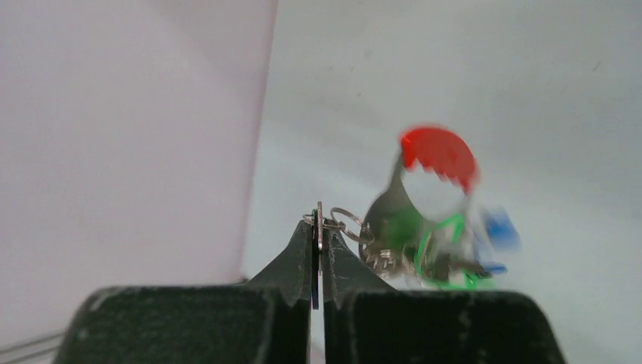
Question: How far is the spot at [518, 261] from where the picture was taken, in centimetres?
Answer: 38.2

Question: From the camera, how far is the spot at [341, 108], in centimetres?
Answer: 56.9

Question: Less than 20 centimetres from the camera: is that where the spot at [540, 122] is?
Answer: nope

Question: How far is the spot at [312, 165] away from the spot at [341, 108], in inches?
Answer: 4.9

